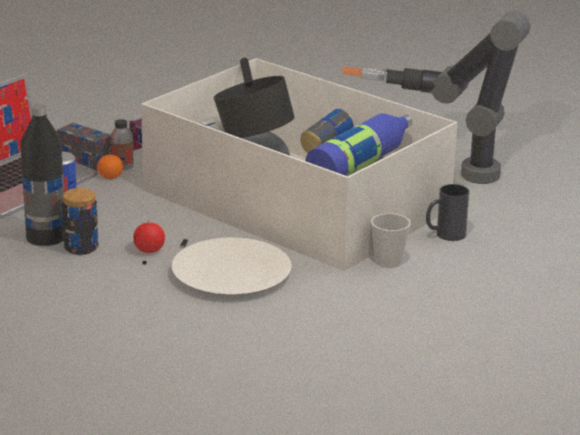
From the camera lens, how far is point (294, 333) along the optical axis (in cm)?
312.4

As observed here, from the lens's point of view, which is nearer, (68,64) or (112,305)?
(112,305)

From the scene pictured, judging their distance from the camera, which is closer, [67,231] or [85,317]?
[85,317]

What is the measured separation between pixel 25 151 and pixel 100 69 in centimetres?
108.9

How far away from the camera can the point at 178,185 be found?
3.61 m

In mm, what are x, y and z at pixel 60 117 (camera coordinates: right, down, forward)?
(-597, -260, 4087)

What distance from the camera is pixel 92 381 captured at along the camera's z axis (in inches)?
116.12

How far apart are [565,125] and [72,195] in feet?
4.59

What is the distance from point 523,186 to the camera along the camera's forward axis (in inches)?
148.02

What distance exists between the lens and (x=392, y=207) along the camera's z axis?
3.43 m

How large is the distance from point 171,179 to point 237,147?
248mm

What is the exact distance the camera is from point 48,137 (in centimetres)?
334.2

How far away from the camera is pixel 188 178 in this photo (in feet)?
11.76

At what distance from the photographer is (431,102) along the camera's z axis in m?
4.22

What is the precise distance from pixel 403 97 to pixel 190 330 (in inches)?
53.21

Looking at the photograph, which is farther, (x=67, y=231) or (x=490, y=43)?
(x=490, y=43)

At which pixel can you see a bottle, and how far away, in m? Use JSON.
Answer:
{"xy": [42, 179], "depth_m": 3.367}

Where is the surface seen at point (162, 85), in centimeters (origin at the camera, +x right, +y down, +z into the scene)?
(-34.8, -36.0, 429.9)

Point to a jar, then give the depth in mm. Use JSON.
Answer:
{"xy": [80, 221], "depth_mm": 3362}
